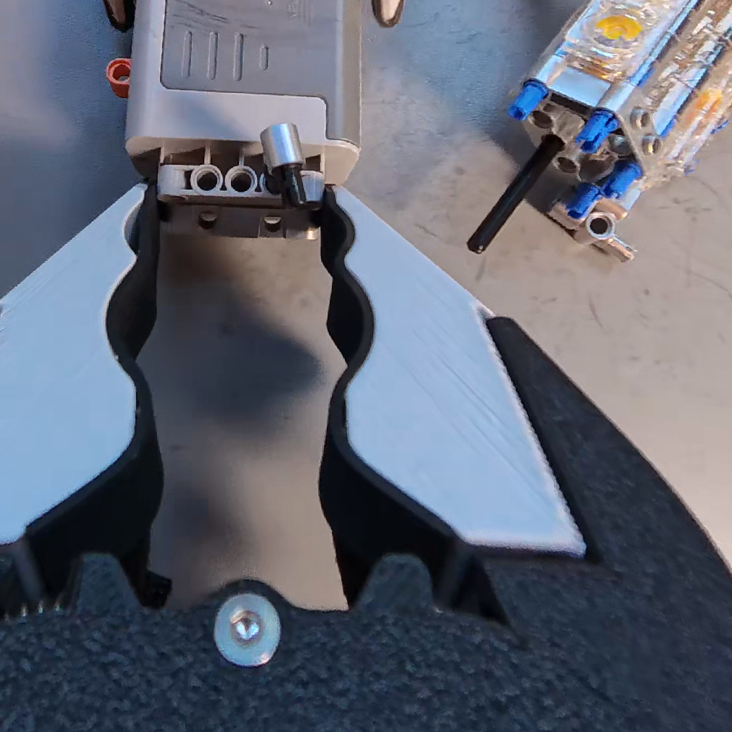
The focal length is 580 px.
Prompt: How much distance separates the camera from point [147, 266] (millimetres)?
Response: 105 millimetres

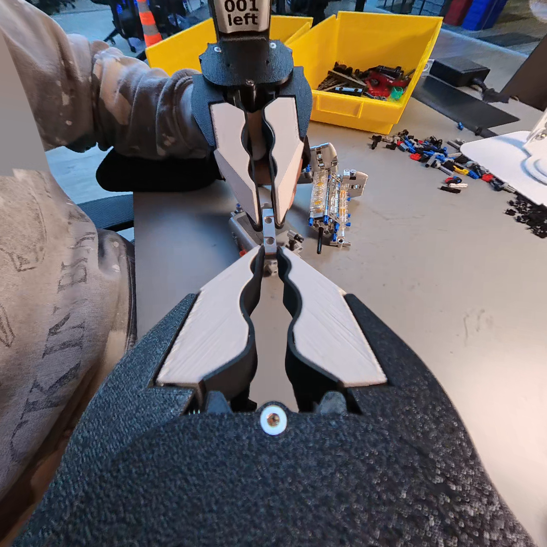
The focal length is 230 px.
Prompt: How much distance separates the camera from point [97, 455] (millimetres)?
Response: 49 millimetres

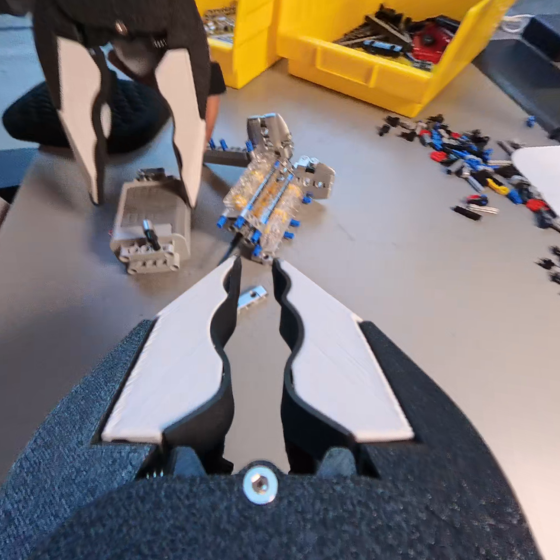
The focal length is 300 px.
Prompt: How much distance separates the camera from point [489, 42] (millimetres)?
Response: 518 millimetres

